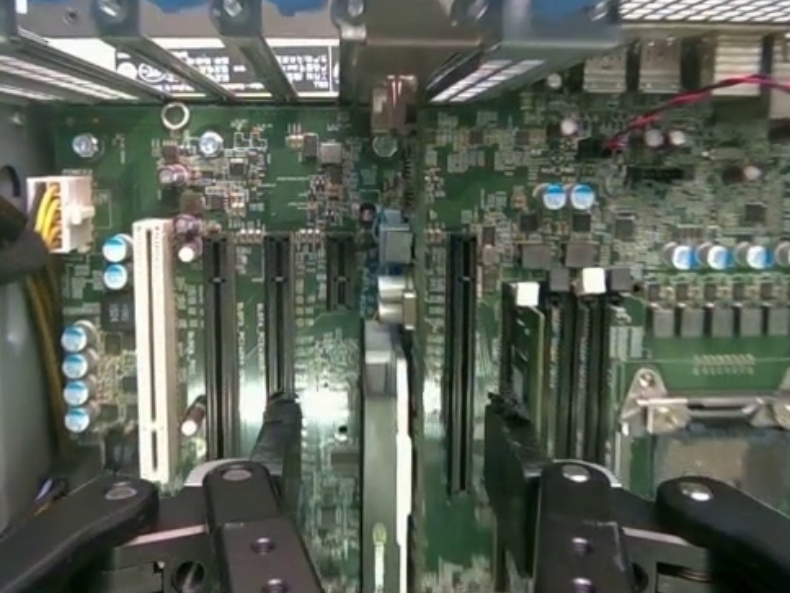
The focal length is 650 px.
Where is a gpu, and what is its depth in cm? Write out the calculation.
Pixel: (384, 471)
Edges: (363, 458), (412, 458)
Apparent size = 412 − 363 = 49 px
True size ≈ 1.2 cm
Depth = focal length × true size ÷ apparent size = 650 × 1.2 ÷ 49 = 15.9 cm
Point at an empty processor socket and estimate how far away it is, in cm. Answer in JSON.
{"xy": [718, 414], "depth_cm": 22.5}
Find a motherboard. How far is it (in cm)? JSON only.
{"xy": [314, 309], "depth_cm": 22.0}
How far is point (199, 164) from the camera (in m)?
0.215
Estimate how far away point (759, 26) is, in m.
0.181
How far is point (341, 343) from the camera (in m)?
0.221
